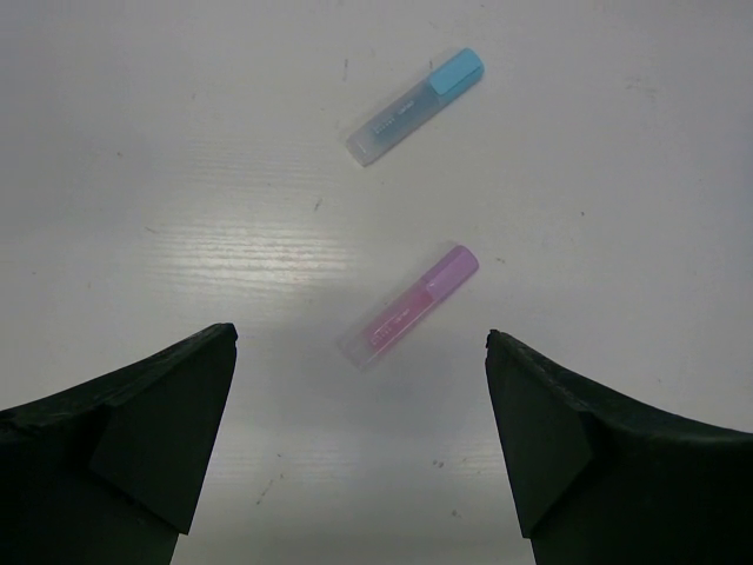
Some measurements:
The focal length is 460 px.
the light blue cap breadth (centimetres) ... 2.3
